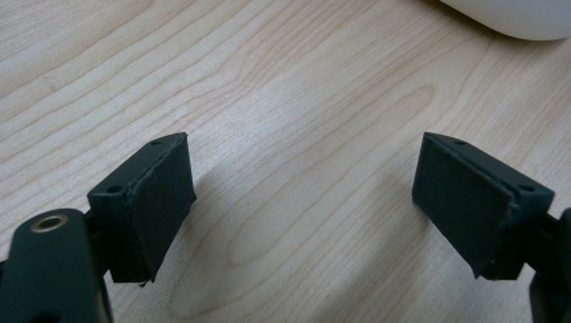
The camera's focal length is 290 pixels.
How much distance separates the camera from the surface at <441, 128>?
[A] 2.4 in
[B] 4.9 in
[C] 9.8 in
B
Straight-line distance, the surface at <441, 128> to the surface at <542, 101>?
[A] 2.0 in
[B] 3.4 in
A
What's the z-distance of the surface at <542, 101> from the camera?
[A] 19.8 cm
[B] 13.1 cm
B
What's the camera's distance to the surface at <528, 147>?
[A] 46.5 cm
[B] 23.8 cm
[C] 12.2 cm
C
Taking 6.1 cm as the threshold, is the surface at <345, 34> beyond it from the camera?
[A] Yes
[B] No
A
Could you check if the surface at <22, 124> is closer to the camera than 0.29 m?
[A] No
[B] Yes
B
